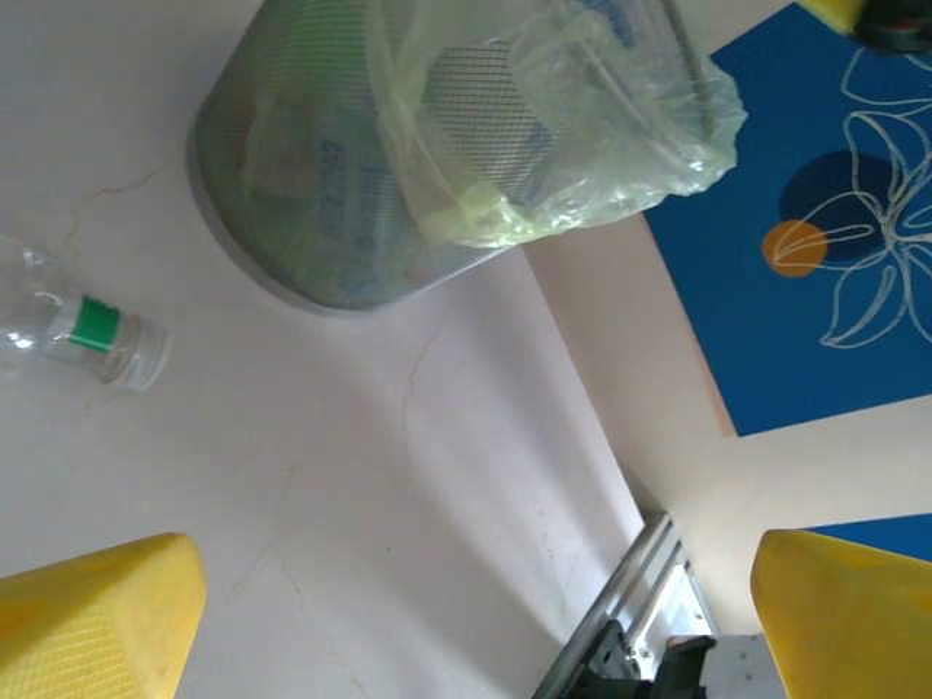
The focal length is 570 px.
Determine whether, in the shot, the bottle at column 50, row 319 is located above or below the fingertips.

above

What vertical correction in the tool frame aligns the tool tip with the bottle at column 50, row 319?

3.3 centimetres down

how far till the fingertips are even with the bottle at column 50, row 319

around 17.9 centimetres

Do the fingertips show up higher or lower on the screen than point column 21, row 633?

higher

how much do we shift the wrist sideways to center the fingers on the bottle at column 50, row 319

20.2 centimetres left

